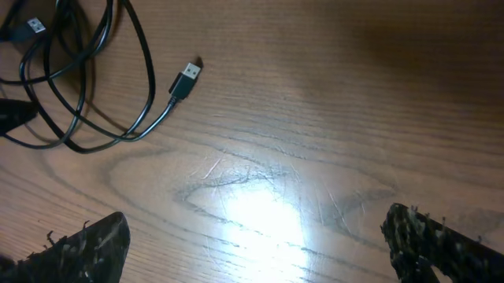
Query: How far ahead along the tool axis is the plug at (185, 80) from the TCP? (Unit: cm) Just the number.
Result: 15.0
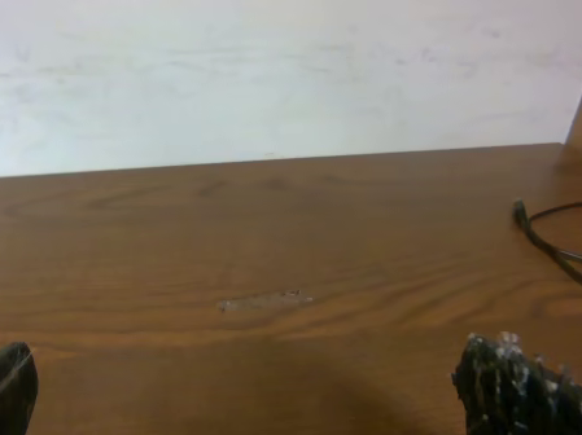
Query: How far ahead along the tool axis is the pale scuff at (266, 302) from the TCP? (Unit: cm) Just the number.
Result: 23.2
